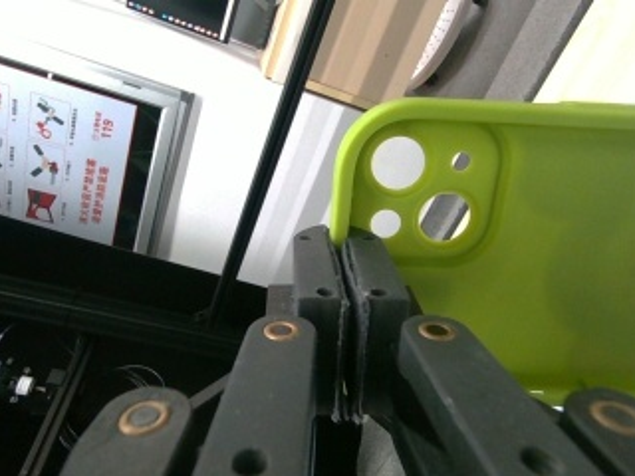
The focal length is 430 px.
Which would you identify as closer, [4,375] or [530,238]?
[530,238]

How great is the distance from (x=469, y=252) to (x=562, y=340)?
3.3 cm

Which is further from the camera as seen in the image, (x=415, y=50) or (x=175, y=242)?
(x=175, y=242)

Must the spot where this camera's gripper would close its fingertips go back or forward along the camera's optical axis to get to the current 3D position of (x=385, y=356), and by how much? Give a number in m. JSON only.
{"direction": "back", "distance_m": 0.037}

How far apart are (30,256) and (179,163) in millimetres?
474

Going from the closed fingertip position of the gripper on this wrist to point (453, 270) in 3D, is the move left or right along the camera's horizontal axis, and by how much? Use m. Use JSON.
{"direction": "right", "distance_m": 0.029}

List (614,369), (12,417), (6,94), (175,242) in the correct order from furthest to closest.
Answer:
(175,242)
(6,94)
(12,417)
(614,369)

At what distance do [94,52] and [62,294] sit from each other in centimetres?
64.7

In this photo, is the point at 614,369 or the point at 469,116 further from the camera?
the point at 614,369

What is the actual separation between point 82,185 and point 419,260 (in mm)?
1365

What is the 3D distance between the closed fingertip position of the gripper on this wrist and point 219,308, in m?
1.16

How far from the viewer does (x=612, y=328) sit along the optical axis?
107mm

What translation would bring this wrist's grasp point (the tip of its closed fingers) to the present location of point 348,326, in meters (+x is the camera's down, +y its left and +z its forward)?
(0.009, -0.003, -0.034)

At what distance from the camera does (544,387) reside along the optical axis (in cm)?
11.4

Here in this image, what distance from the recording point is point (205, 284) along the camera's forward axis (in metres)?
1.21

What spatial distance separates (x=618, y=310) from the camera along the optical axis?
0.11 m

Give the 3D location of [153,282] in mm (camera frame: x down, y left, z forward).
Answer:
(124, 458, 1176)

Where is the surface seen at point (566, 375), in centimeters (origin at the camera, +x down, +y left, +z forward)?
(3.5, -6.4, 11.4)

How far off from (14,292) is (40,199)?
0.32m

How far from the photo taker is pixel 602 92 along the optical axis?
297 mm

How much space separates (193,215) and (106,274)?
331 mm

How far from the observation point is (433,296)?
0.10 m

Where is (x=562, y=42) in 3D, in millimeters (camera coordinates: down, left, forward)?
(-548, -684, 1240)

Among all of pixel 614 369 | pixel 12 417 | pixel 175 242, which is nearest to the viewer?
pixel 614 369

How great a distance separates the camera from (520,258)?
0.10 m

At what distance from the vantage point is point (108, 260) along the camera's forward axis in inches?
44.24

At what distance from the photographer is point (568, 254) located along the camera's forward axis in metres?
0.10
